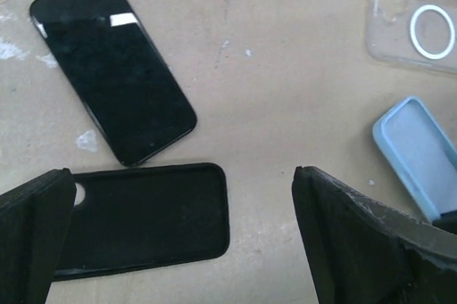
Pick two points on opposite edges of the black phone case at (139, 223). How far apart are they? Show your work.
Real size ≈ 7.6 cm
Endpoints: (133, 169), (144, 268)
Apparent size = sqrt((144 - 133)^2 + (268 - 169)^2) = 100 px
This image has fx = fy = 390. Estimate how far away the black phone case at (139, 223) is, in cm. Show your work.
Depth = focal length * real size / apparent size = 390 * 7.6 / 100 = 29.6 cm
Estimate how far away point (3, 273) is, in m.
0.095
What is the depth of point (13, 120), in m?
0.282
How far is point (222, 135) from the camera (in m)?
0.319
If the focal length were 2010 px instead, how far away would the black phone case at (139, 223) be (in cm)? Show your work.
Depth = focal length * real size / apparent size = 2010 * 7.6 / 100 = 152.8 cm
